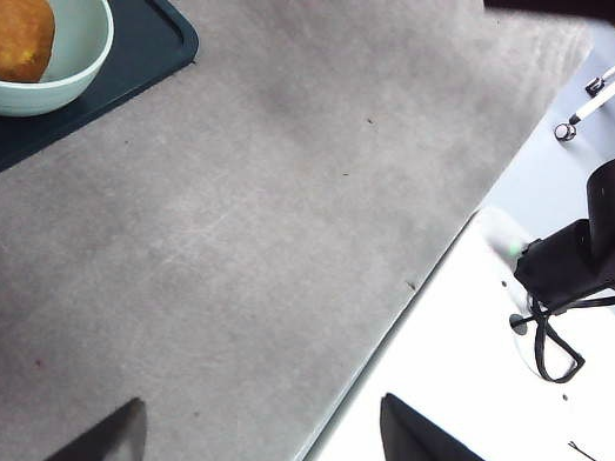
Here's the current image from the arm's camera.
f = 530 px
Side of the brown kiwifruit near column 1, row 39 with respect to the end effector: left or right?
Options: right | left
left
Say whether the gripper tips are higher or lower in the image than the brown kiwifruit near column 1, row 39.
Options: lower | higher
lower
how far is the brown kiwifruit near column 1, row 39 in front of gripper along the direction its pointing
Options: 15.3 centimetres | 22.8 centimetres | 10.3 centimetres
22.8 centimetres
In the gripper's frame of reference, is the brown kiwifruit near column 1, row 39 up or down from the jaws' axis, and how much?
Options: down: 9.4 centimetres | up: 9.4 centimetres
up: 9.4 centimetres
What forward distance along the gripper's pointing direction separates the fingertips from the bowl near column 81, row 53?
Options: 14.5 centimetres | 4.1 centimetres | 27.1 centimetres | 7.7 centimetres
27.1 centimetres
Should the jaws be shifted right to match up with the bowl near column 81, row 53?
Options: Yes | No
No
